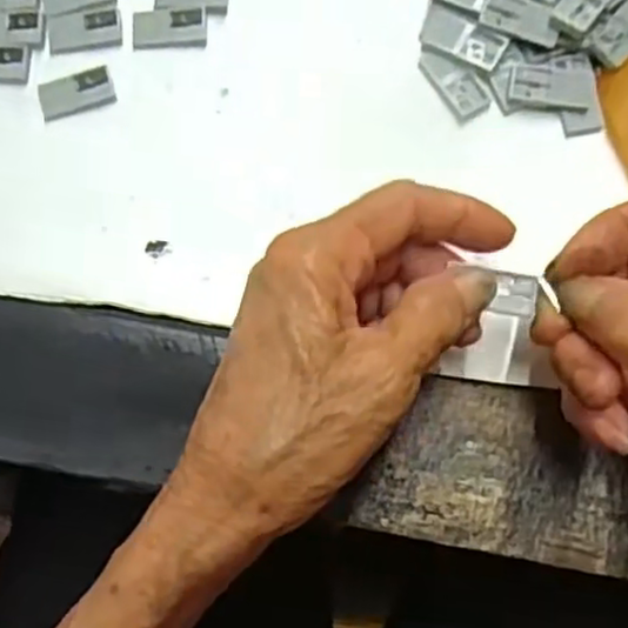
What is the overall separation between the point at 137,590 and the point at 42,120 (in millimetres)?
181

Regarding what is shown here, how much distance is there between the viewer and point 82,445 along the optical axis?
274mm

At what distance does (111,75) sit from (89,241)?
6.5 centimetres

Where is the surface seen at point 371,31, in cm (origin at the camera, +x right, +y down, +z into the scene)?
(2.0, -10.4, 31.5)

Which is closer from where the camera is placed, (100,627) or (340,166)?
(100,627)

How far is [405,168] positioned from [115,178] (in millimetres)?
106

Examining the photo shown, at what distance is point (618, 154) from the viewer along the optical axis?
0.305 m

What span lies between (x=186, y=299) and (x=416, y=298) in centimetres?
8.8

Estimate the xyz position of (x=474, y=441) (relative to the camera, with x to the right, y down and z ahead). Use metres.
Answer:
(0.055, 0.045, 0.293)

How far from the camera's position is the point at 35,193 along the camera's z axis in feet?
0.970

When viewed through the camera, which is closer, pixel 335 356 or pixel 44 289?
pixel 335 356

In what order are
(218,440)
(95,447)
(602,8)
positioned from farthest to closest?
1. (602,8)
2. (95,447)
3. (218,440)

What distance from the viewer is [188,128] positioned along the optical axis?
0.306 meters

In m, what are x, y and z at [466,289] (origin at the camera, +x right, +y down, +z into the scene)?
(0.043, -0.007, 0.245)

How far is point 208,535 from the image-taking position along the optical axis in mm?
208

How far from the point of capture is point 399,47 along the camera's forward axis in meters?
0.313

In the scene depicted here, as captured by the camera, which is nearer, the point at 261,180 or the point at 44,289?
the point at 44,289

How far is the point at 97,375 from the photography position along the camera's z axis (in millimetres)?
279

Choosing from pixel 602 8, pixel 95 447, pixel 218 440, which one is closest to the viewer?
pixel 218 440

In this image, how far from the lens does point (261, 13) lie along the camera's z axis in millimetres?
314

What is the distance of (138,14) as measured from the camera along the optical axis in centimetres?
31.1

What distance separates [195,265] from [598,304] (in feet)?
0.436

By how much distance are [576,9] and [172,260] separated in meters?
0.166
